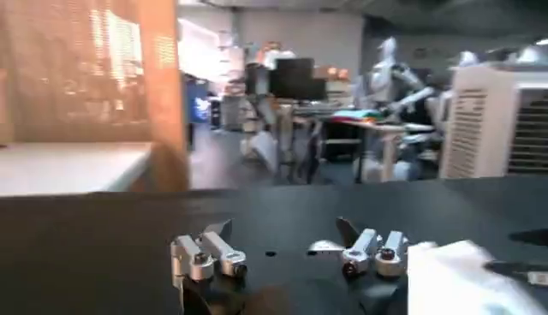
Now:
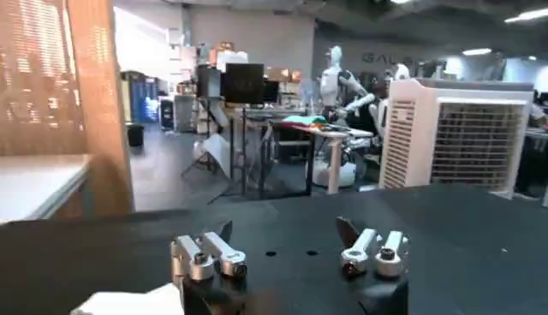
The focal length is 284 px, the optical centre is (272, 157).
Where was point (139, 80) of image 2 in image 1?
[190, 82]
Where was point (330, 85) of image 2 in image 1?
[382, 78]
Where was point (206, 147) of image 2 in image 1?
[254, 144]
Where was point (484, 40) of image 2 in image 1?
out of view
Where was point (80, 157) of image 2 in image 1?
[143, 144]
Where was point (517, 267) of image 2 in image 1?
out of view
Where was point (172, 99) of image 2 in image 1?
[220, 99]
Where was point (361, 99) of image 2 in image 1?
[418, 93]
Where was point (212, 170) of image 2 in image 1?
[259, 167]
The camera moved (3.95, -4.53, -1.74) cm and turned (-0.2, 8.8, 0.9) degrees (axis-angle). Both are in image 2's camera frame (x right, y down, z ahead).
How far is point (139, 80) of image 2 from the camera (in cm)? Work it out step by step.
Match in image 1: (190, 82)
Lens distortion: small
With the camera's turn undone = (190, 82) rotated by (0.2, -8.8, -0.9) degrees = (139, 78)
Shift in y = 78 - 80 = -2 px, too small to triangulate
Depth by eye: about 712.0 cm
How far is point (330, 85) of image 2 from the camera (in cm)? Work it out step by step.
Match in image 1: (382, 78)
Lens distortion: small
With the camera's turn undone = (382, 78) rotated by (0.2, -8.8, -0.9) degrees = (333, 79)
Shift in y = 79 - 85 = -6 px, too small to triangulate
Depth by eye: about 325.0 cm
